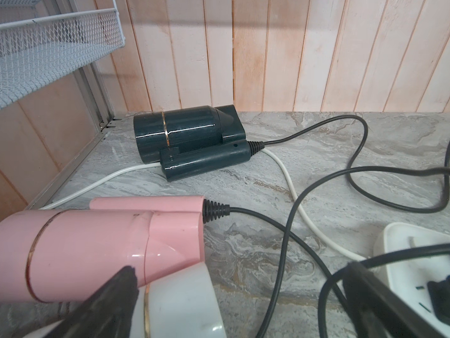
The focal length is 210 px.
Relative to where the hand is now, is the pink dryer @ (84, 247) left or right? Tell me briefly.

It's left for the pink dryer @ (84, 247).

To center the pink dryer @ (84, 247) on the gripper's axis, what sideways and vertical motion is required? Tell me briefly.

Move the gripper 0.113 m left and 0.038 m down.

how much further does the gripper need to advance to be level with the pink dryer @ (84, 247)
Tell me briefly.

Estimated 0.045 m.

